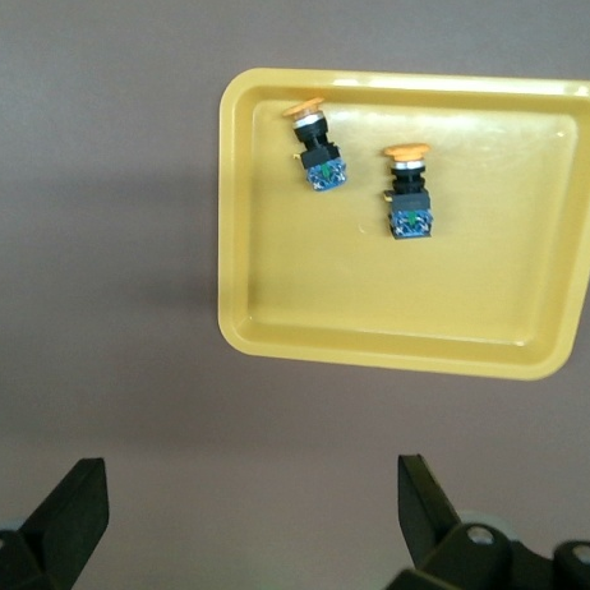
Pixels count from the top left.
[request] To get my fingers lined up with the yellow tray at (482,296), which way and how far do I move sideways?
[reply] Right by 202mm.
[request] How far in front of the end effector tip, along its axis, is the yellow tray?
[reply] 310mm.
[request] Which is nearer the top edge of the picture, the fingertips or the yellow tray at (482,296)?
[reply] The yellow tray at (482,296).
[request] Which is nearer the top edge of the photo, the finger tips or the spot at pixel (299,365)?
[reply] The spot at pixel (299,365).
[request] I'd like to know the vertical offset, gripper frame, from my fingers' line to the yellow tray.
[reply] Up by 13mm.
